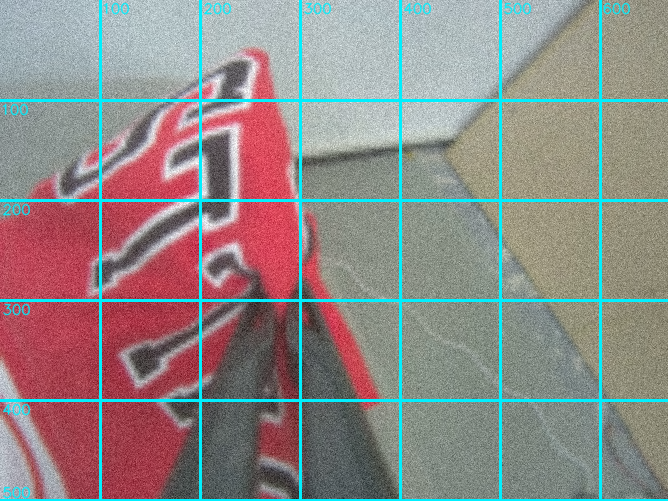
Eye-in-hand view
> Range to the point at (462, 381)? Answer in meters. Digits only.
0.711
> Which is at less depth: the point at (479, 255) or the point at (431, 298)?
point at (431, 298)
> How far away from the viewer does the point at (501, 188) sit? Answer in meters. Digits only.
0.966
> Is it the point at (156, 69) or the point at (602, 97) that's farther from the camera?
point at (602, 97)
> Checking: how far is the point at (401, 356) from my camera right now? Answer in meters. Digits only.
0.679
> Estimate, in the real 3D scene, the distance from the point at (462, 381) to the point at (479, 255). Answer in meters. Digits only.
0.354
